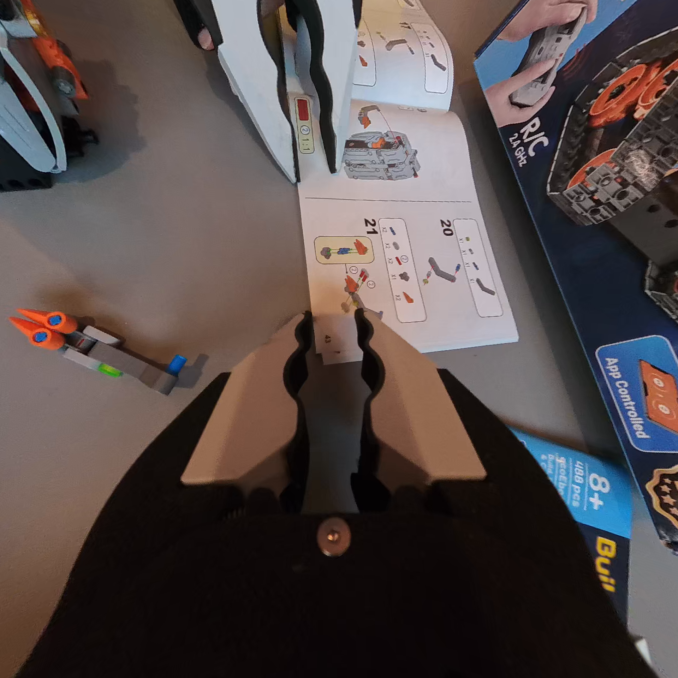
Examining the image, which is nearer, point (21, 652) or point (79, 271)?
point (21, 652)

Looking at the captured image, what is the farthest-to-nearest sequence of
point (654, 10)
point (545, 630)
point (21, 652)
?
point (654, 10), point (21, 652), point (545, 630)

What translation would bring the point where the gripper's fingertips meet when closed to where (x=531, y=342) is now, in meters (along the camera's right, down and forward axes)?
(0.123, 0.016, 0.026)

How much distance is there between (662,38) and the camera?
133 mm

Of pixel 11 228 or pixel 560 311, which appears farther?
pixel 560 311

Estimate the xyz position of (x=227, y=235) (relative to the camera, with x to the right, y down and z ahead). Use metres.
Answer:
(-0.063, -0.058, 0.160)

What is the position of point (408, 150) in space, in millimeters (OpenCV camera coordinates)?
(47, -128, 193)

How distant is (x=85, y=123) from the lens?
6.37 inches

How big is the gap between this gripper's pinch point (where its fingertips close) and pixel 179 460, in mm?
102

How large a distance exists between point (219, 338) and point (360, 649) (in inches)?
5.14

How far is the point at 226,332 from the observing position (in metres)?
0.146

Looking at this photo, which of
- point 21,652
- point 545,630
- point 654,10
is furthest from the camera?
point 654,10

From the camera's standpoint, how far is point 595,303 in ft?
0.501

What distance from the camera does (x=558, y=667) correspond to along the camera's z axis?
37mm

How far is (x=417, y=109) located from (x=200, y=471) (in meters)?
0.261

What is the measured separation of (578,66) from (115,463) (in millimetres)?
310

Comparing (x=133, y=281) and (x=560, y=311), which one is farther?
(x=560, y=311)

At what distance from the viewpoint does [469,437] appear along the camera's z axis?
2.85 inches

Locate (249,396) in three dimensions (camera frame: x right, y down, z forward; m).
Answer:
(-0.027, 0.017, 0.085)

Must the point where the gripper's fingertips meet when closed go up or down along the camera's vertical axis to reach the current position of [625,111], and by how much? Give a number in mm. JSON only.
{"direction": "up", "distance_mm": 101}

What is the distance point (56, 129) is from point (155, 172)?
4.2cm

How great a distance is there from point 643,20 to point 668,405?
0.608 ft

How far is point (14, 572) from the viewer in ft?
0.351

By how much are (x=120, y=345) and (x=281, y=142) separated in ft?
0.440

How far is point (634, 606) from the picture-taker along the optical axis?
0.478ft

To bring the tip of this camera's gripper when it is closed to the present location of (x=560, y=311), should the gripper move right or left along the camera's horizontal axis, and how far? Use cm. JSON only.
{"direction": "right", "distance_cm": 15.0}

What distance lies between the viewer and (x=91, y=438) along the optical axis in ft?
0.404
